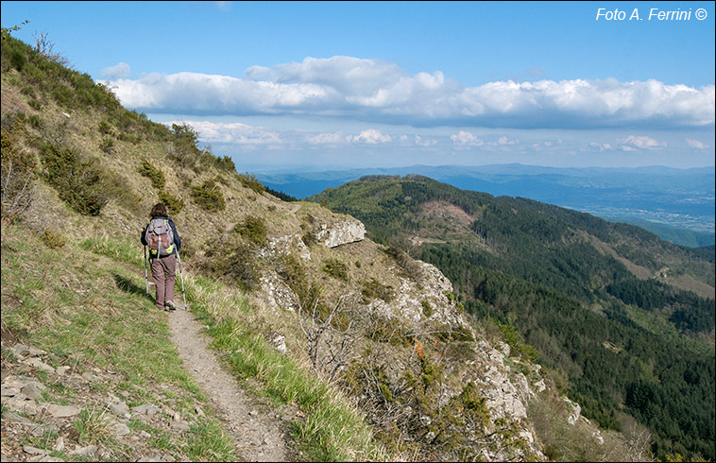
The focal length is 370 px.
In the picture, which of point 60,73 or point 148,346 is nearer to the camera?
point 148,346

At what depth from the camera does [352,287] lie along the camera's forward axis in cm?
2698

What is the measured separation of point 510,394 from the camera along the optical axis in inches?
828

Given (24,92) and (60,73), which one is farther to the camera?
(60,73)

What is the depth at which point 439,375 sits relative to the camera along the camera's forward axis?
732 centimetres

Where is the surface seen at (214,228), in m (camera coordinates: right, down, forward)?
(-9.15, -0.21, 23.64)

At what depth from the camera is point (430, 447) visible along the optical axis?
18.4ft

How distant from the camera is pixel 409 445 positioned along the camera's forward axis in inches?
212

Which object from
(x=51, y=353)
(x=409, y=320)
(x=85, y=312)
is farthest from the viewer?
(x=409, y=320)

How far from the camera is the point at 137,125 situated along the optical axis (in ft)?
83.0

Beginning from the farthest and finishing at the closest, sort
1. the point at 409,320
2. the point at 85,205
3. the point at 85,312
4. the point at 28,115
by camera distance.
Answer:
the point at 409,320, the point at 28,115, the point at 85,205, the point at 85,312

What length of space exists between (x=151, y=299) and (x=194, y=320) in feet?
4.24

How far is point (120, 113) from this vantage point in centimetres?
2484

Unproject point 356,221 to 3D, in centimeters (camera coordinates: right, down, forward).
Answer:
(-16, -112, 4181)

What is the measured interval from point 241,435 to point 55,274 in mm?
4888

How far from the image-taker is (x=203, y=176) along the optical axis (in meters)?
27.5

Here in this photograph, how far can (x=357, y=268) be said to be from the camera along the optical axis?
34062 mm

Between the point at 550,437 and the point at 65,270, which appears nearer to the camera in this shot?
the point at 65,270

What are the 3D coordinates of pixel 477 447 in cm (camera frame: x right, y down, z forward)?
(190, 343, 587)

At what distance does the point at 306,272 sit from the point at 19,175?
18712 mm

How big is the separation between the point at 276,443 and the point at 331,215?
3524 cm

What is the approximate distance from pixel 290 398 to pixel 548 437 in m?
13.6

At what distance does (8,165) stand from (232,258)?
1001 cm
